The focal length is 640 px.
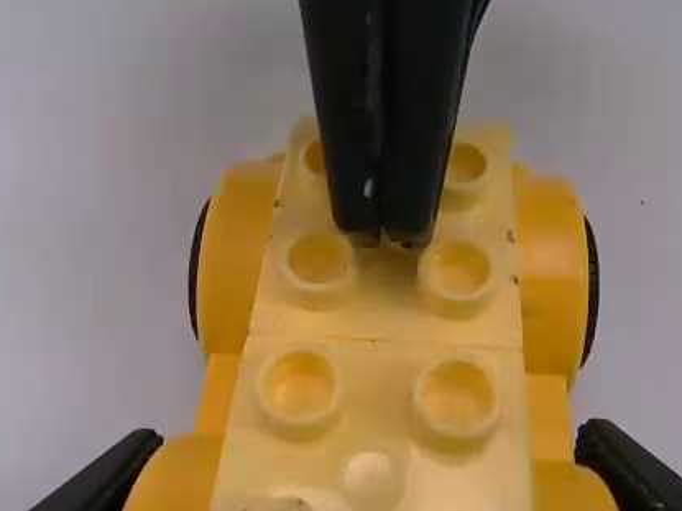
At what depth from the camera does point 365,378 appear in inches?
2.73

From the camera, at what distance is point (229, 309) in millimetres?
87

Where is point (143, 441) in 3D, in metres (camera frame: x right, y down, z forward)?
(-0.025, 0.023, 0.082)

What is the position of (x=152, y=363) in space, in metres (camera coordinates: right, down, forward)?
(-0.034, 0.020, 0.118)

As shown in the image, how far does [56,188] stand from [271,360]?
0.316ft

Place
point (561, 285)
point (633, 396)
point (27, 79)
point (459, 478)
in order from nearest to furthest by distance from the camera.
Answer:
point (459, 478) < point (561, 285) < point (633, 396) < point (27, 79)

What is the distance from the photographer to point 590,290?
0.09 meters

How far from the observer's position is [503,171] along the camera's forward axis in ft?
0.28

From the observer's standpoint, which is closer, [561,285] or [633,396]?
[561,285]

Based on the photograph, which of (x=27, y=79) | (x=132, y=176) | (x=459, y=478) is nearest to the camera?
(x=459, y=478)

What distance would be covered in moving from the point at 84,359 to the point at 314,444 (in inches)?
2.72

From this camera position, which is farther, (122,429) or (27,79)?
(27,79)

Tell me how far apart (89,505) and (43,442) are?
46 mm

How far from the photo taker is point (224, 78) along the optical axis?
6.40 inches

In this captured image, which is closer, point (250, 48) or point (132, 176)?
point (132, 176)

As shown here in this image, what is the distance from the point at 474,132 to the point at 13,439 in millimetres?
91

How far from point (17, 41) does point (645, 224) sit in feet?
0.54

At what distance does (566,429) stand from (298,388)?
0.04 metres

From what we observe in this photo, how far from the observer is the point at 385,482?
6.3 cm

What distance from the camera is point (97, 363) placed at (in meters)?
0.12

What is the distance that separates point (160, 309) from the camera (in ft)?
0.41

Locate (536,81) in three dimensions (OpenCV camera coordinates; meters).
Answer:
(0.049, -0.044, 0.158)

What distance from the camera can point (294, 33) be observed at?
17.2 cm
